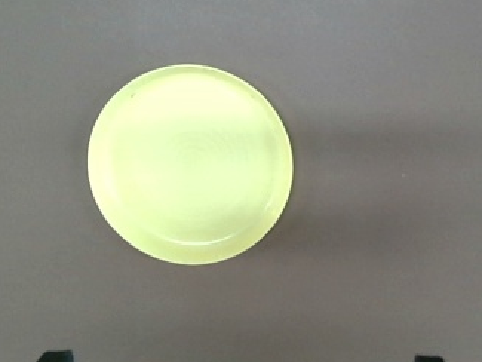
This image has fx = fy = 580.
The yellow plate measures 18.5 cm across.
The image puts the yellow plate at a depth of 53.0 cm.
